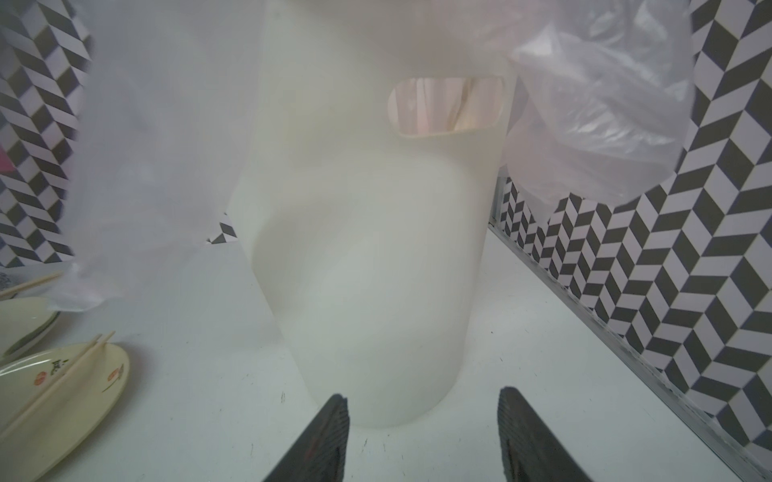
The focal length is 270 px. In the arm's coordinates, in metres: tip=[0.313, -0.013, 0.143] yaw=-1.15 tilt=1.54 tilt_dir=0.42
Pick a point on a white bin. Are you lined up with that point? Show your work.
White bin: pixel (367, 250)
Going straight down, the gripper lands: below the picture
Gap right in the picture: about -0.020 m
Gap up in the picture: about 0.054 m
Picture right, in the arm's axes = (cos(yaw), sin(yaw)) = (cos(-1.15), sin(-1.15)) = (0.408, -0.913)
Picture up, in the arm's axes = (-sin(yaw), cos(yaw)) = (0.913, 0.408)
Move = gap right * picture right + gap up * picture up = -0.020 * (0.408, -0.913) + 0.054 * (0.913, 0.408) = (0.041, 0.040) m
Goal = tip + move = (0.313, -0.013) + (0.041, 0.040) = (0.354, 0.027) m
Distance to move = sqrt(0.041^2 + 0.040^2) = 0.057 m
Lined up (within 0.02 m)? 0.057 >= 0.02, so no
